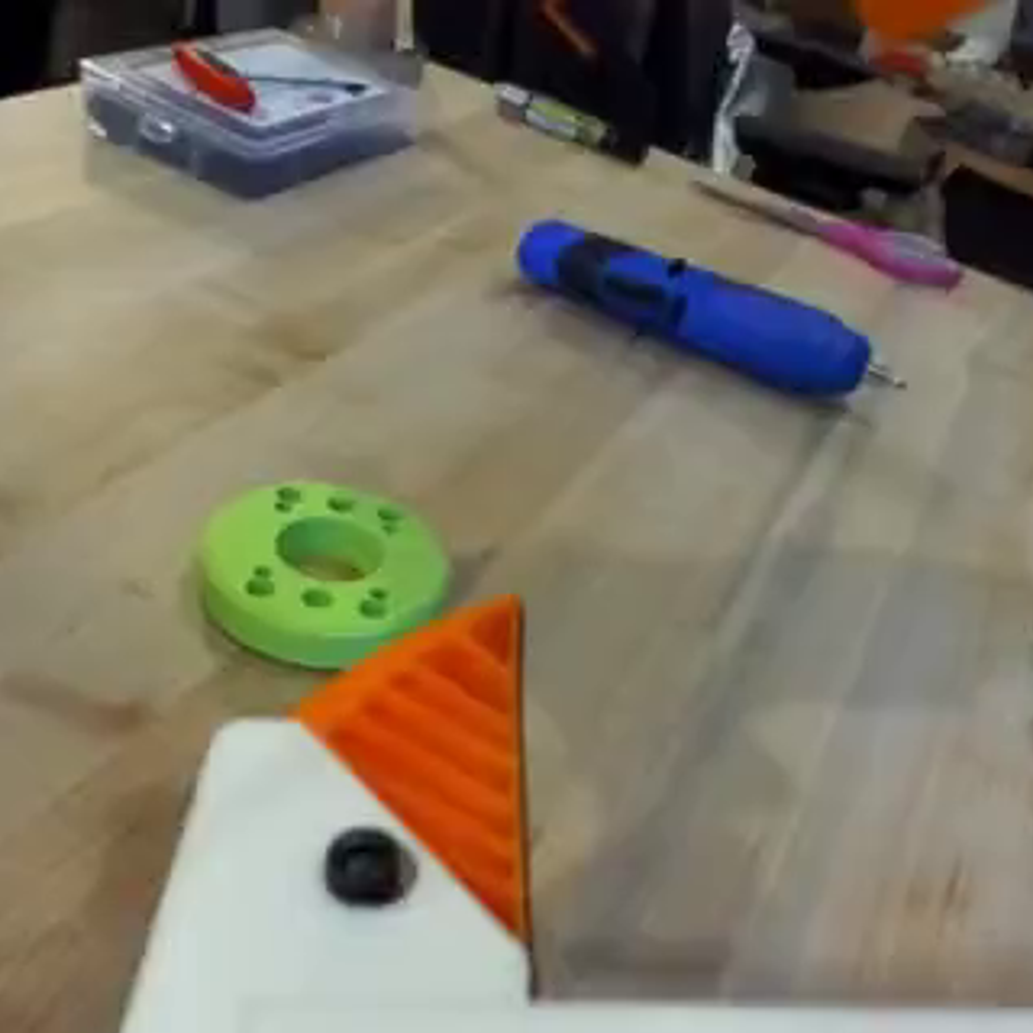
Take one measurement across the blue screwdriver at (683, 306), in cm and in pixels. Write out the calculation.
Actual size ≈ 24.0 cm
Opposite edges: (521, 248), (901, 386)
Apparent size = √((901 - 521)² + (386 - 248)²) = 404 px
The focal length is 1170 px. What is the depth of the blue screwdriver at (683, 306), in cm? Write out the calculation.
Distance from the camera = focal length · actual size / apparent size = 1170 · 24.0 / 404 = 69.5 cm
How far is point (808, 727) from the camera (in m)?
0.43
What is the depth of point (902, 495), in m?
0.59
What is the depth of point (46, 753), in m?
0.35
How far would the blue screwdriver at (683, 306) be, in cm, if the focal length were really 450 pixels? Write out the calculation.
Distance from the camera = focal length · actual size / apparent size = 450 · 24.0 / 404 = 26.7 cm
